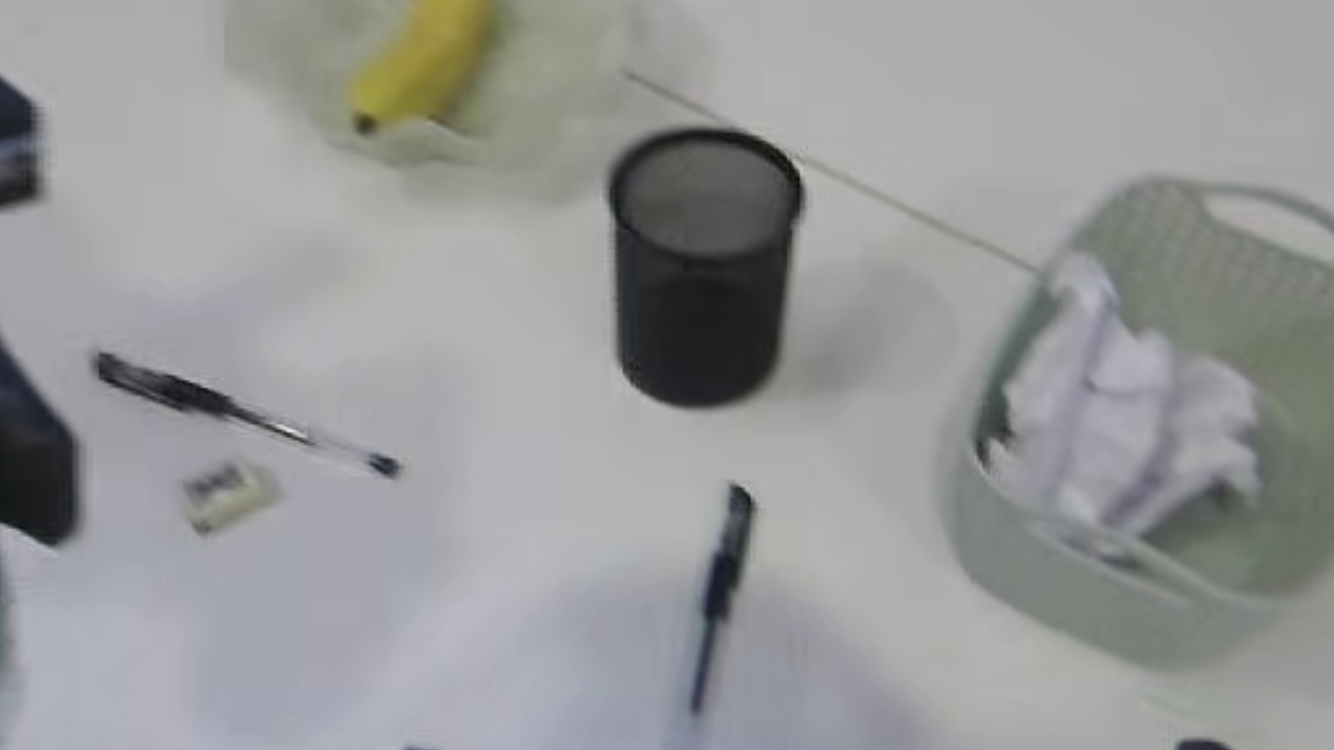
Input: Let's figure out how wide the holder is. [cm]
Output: 7.4 cm.
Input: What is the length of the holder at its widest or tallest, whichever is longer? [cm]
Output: 12.3 cm.
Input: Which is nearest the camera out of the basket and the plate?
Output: The basket.
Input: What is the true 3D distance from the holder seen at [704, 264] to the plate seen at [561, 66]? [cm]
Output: 28.2 cm.
